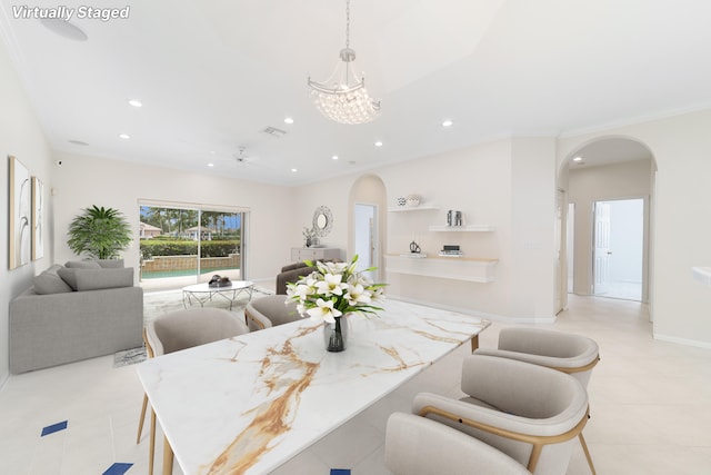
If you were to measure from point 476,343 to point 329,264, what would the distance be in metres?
1.20

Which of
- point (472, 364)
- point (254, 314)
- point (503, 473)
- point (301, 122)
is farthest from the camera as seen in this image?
point (301, 122)

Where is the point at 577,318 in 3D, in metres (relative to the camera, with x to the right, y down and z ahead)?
(3.38, 1.24, 4.36)

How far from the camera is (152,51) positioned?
94.3 inches

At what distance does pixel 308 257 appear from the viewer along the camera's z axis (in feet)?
23.1

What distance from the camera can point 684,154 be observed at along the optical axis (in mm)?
3334

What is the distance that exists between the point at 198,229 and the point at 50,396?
509 cm

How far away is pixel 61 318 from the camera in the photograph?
8.65 feet

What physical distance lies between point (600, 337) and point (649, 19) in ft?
10.9

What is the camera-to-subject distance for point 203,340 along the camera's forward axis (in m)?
1.96

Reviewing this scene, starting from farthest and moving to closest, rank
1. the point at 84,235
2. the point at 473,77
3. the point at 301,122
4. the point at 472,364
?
the point at 84,235 > the point at 301,122 > the point at 473,77 > the point at 472,364

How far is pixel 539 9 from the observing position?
76.6 inches

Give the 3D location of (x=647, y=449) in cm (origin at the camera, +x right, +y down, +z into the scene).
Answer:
(173, 126, 169)

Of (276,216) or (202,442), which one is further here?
(276,216)

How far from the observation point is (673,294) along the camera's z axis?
342 centimetres

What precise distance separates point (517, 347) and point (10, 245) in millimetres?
4118

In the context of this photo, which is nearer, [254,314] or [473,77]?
[254,314]

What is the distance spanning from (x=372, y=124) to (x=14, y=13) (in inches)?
127

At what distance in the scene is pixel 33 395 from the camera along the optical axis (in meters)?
2.17

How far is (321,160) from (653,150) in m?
4.86

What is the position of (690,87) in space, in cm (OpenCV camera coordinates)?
(339, -152, 289)

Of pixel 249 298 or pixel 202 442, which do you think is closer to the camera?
pixel 202 442

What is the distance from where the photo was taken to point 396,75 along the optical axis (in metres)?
2.69
